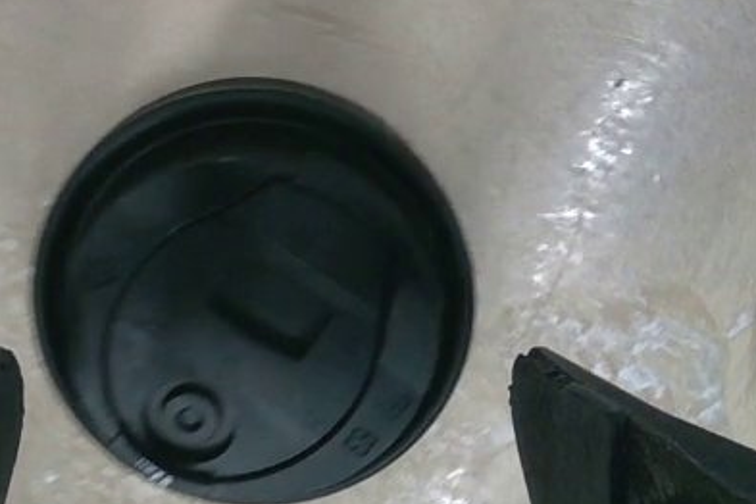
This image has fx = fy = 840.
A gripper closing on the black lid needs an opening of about 4 inches.
